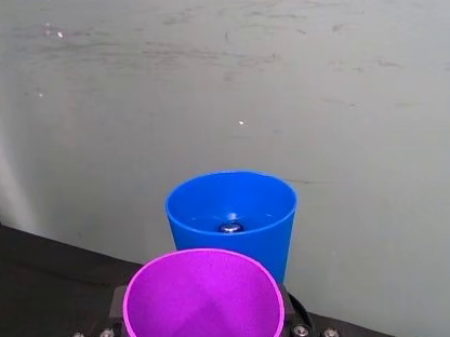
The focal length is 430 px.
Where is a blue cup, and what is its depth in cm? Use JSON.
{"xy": [240, 211], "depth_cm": 23.2}
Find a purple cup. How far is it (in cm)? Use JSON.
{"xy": [204, 310], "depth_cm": 16.1}
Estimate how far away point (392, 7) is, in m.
0.492
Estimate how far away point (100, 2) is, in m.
0.674
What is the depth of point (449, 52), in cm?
48.6
